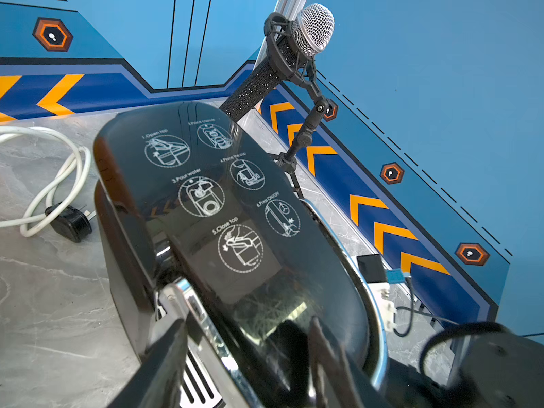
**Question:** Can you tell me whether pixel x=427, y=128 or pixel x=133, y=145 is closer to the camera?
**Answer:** Pixel x=133, y=145 is nearer.

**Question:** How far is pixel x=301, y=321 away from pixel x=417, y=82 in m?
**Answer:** Roughly 0.503 meters in a straight line.

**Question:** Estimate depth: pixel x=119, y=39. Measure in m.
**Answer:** I'd say 0.364 meters.

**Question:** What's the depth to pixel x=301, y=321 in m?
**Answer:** Approximately 0.097 meters.

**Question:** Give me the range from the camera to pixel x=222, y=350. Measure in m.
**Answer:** About 0.082 meters from the camera.

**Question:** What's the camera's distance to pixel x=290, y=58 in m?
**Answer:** Approximately 0.307 meters.

